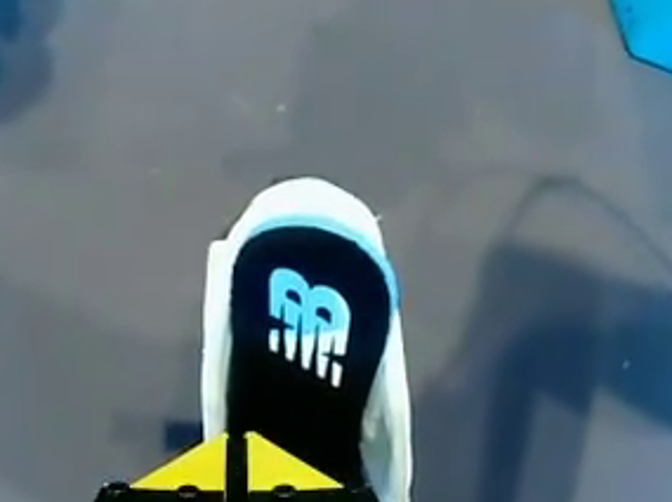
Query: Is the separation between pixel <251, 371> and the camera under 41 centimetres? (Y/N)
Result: Y.
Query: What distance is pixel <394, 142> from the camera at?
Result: Around 29.6 centimetres.
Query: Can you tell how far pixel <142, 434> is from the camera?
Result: Around 24.3 centimetres.
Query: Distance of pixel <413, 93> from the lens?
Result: Around 30.5 centimetres.
